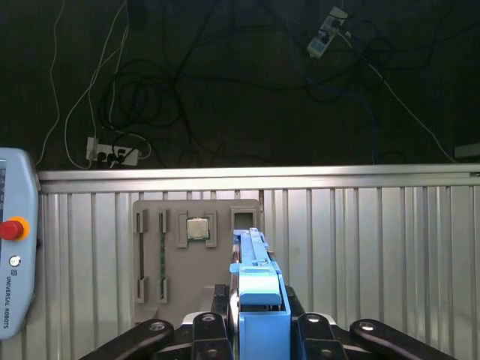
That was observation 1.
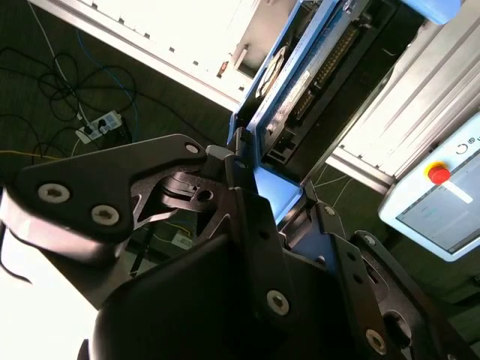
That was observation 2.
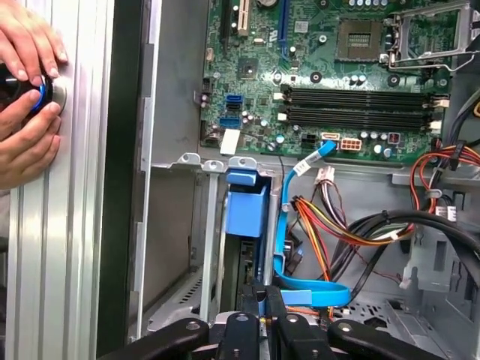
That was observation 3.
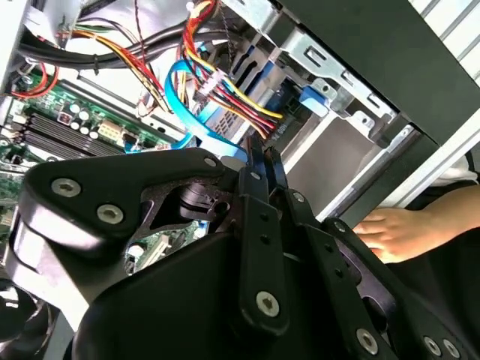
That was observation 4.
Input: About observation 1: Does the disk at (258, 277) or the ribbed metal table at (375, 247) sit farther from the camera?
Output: ribbed metal table
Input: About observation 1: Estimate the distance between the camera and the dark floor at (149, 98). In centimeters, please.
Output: 132.4
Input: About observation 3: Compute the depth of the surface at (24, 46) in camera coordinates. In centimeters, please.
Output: 32.9
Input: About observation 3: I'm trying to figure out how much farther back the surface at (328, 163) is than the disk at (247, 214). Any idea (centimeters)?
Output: 13.4
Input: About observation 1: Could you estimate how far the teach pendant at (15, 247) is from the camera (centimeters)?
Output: 45.1
